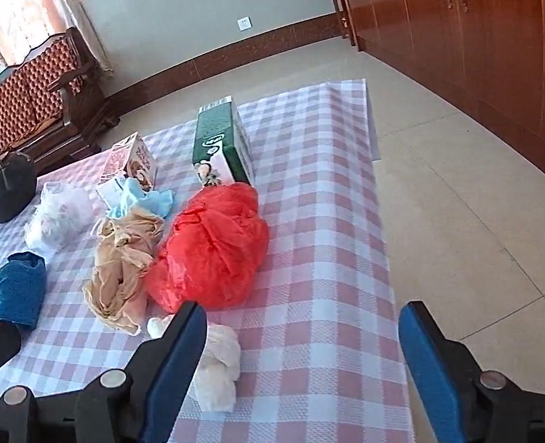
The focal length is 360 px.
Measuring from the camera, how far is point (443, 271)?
0.704 meters

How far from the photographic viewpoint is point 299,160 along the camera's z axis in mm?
322

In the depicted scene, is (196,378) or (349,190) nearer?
(196,378)

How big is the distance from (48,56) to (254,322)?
2.774 metres

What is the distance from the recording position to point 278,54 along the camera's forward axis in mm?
2461

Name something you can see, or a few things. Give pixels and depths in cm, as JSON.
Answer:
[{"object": "white wad", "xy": [218, 366], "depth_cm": 16.2}]

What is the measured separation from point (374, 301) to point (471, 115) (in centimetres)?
115.0

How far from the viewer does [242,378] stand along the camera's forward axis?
0.588 ft

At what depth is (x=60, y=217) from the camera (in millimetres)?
346

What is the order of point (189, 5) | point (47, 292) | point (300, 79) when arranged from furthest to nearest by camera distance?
point (189, 5) > point (300, 79) > point (47, 292)

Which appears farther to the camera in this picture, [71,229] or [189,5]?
[189,5]

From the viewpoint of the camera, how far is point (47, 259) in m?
0.359

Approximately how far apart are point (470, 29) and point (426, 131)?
15.20 inches

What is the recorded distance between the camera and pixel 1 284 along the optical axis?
0.866 ft

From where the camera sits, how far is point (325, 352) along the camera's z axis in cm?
17.5

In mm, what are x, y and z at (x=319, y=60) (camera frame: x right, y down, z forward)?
(280, -1007, 2084)

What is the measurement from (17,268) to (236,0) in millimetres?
2484

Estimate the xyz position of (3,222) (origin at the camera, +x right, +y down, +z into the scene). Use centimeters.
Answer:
(-48.5, 0.5, 51.7)
